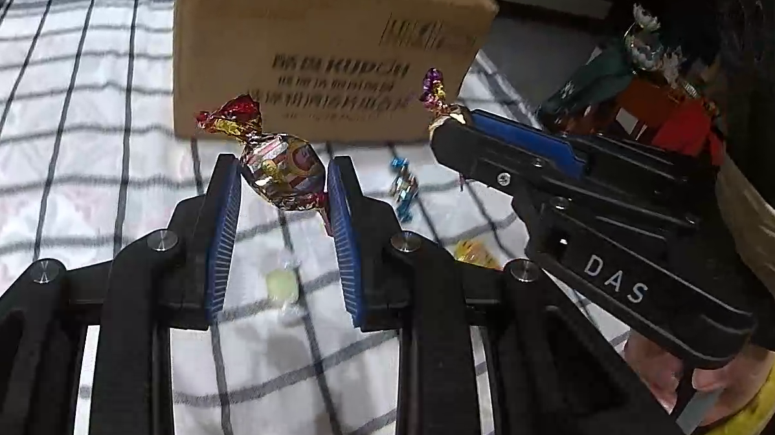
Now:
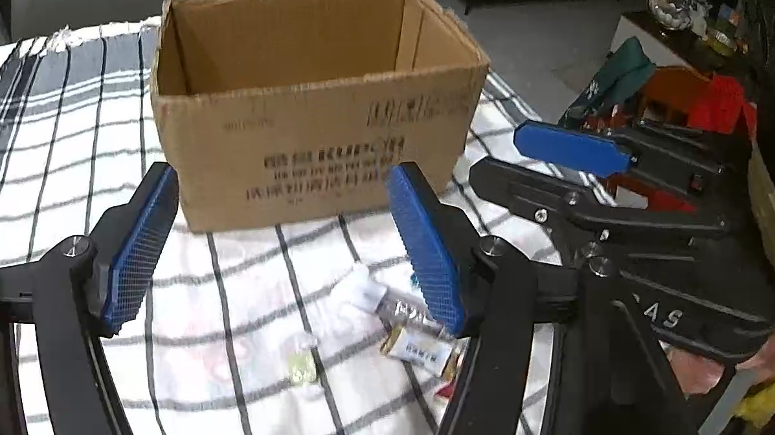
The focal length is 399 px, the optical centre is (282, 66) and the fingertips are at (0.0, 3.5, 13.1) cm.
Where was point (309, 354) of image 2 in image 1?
[291, 273]
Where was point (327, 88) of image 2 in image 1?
out of view
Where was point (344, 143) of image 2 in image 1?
[354, 56]
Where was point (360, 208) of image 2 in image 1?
[348, 139]
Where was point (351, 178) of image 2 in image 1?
[350, 99]
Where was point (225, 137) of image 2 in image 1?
[242, 24]
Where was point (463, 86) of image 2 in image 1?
[471, 27]
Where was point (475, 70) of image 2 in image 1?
[485, 13]
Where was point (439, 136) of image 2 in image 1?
[441, 71]
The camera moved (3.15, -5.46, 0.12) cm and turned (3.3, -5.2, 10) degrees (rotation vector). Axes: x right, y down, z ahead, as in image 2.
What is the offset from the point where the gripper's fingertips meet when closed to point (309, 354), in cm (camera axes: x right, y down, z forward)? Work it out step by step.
In image 1: (291, 273)
Lens distortion: large, but it mostly cancels out here
Without the rotation = (291, 273) rotated by (-3.3, 5.2, -10) degrees = (368, 297)
Parallax in x = 368 - 309 = 59 px
Pixels from centre = 368 - 282 = 86 px
Depth = (focal length × move right - pixels from centre × move ahead) / parallax = (399 × 3.15 - 86 × 0.12) / 59 = (1256.85 - 10.32) / 59 = 1246.53 / 59 = 21.1 cm
Right of the camera ≈ 1.7 cm
Down from the camera ≈ 18.9 cm
Offset = (right, down, depth) - fingertips = (1.7, 18.9, 21.1) - (0.0, 3.5, 13.1) = (1.7, 15.4, 8.0) cm
Is that point where the fingertips would close? no
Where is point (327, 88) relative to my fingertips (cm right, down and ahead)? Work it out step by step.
In image 1: out of view, so can't triangulate
Estimated depth ≈ 23.5 cm
Right of the camera = (x - centre x) × depth / focal length = (327 - 282) × 23.5 / 399 = 2.7 cm
Down from the camera = (y - centre y) × depth / focal length = (88 - 66) × 23.5 / 399 = 1.3 cm
Offset = (right, down, depth) - fingertips = (2.7, 1.3, 23.5) - (0.0, 3.5, 13.1) = (2.7, -2.2, 10.4) cm
Is that point where the fingertips would close? no
